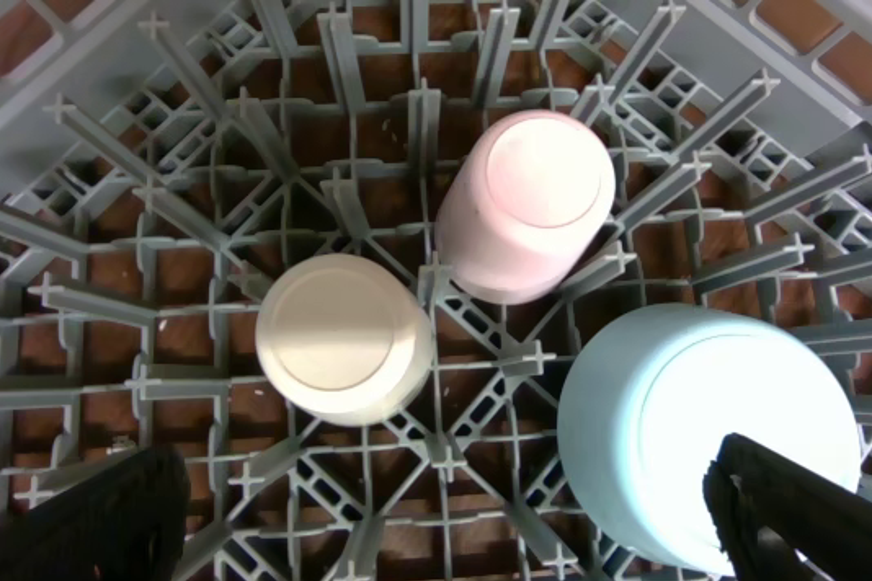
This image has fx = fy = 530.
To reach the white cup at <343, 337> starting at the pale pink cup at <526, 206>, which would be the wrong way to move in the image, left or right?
Right.
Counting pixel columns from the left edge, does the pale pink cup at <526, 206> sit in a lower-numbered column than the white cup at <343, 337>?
No.
